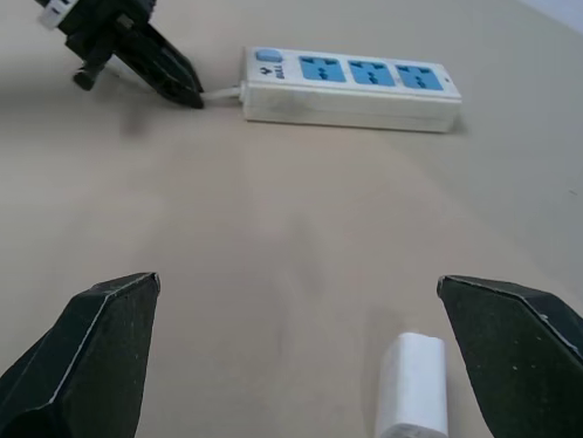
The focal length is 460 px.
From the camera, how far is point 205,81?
0.37 meters

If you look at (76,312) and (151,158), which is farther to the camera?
(151,158)

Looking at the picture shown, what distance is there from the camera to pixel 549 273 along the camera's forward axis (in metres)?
0.30

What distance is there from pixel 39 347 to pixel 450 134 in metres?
0.37

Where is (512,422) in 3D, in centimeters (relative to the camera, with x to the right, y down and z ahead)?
(3.7, 3.4, 7.7)

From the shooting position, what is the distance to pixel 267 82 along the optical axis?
0.34 metres

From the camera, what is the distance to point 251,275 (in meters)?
0.26

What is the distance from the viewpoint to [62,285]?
22.7 centimetres

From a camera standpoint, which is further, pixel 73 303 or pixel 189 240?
pixel 189 240

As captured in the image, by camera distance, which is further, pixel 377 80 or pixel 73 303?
pixel 377 80

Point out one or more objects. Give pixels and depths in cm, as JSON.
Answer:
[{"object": "white charger", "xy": [412, 405], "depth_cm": 19.3}]

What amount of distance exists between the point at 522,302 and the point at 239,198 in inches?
9.14

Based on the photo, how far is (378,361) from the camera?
23.6 centimetres

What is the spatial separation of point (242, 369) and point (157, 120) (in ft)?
0.64

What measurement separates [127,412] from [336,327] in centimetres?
17.9

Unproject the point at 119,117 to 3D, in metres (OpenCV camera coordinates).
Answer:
(-0.121, -0.072, 0.323)

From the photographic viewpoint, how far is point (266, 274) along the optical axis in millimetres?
259

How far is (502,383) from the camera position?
80 mm
